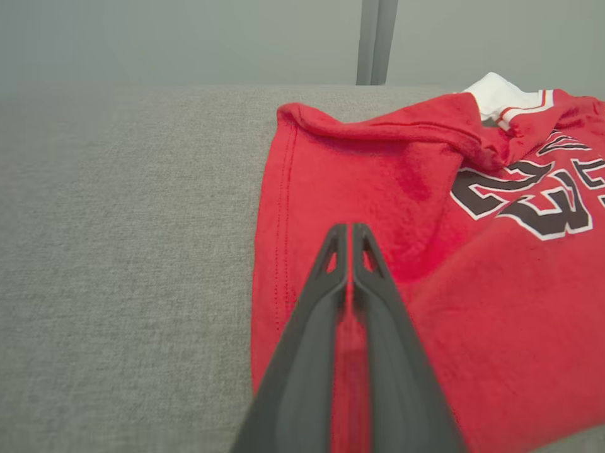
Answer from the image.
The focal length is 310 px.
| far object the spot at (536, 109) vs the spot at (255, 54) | the spot at (255, 54) |
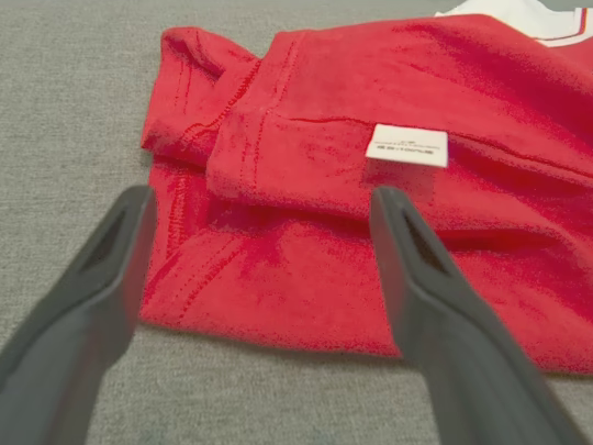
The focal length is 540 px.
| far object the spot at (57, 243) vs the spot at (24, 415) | the spot at (57, 243) |
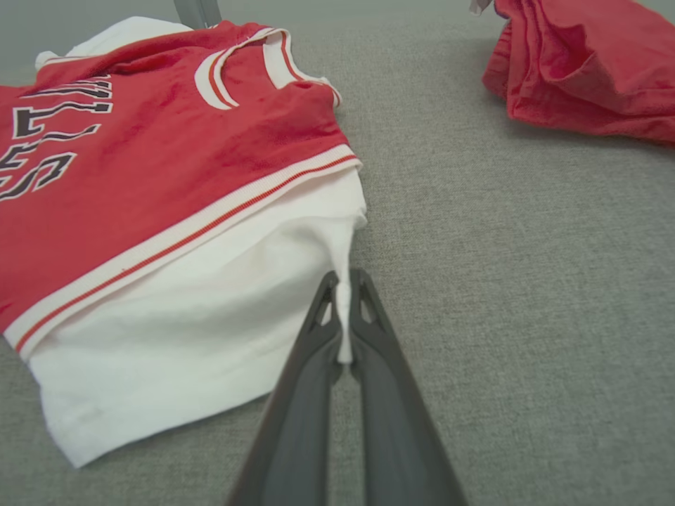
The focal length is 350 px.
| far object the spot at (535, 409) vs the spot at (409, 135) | the spot at (409, 135) |
